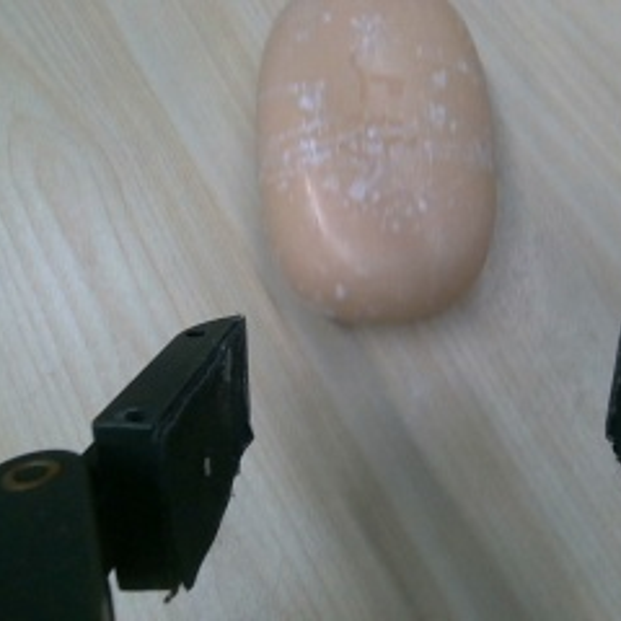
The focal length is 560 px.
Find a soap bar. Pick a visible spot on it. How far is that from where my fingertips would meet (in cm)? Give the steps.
Where the fingertips would meet: pixel (418, 353), depth ≈ 11.2 cm
Soap bar: pixel (373, 99), depth ≈ 13.0 cm
Forward = object depth - fingertip depth = 13.0 - 11.2 = 1.8 cm
Right of the fingertips ≈ -0.9 cm
Down from the fingertips ≈ -5.8 cm
Distance = √(forward² + right² + down²) = √(1.8² + (-0.9)² + (-5.8)²) = 6.1 cm
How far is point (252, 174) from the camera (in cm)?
15.2
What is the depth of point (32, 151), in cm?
15.4
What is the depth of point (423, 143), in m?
0.128
